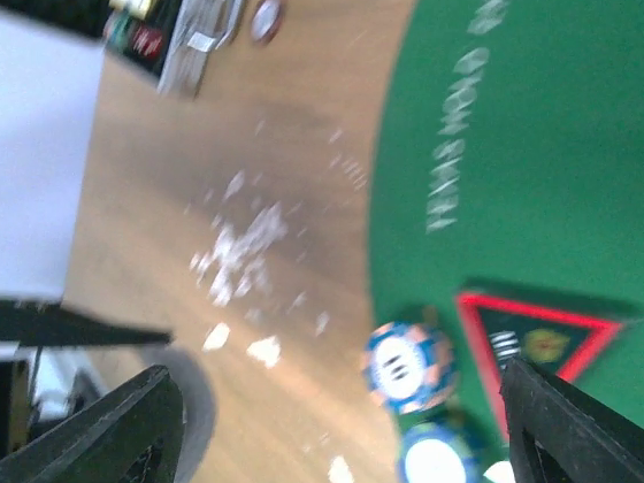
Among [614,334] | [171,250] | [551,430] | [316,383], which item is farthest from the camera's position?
[171,250]

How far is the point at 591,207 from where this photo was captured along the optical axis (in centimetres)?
16.4

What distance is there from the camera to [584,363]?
15.3cm

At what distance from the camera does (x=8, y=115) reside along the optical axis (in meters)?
0.616

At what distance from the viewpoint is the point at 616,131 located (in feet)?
0.524

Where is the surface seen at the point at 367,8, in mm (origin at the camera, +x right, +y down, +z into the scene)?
(27, -139, 263)

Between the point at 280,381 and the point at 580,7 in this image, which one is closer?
the point at 580,7

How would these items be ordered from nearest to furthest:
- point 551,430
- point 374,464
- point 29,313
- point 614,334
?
point 551,430
point 614,334
point 29,313
point 374,464

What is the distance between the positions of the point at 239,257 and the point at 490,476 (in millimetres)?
224

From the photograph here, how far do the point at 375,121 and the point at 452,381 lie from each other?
143 mm

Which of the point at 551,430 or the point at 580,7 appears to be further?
the point at 580,7

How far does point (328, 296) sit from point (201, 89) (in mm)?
250

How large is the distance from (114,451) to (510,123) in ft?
0.607

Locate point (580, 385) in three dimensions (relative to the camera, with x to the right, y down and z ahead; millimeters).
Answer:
(96, 54, 163)

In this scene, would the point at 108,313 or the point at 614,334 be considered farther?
the point at 108,313

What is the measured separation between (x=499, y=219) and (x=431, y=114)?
0.214 feet

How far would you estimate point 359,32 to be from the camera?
0.267 meters

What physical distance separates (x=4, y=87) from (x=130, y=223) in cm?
29.2

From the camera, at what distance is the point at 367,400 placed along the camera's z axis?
240mm

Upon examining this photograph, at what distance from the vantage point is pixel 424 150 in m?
0.223

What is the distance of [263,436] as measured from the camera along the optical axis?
0.995 ft

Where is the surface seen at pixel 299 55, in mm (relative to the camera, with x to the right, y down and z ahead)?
(-15, -128, 308)

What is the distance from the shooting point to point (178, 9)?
387 millimetres
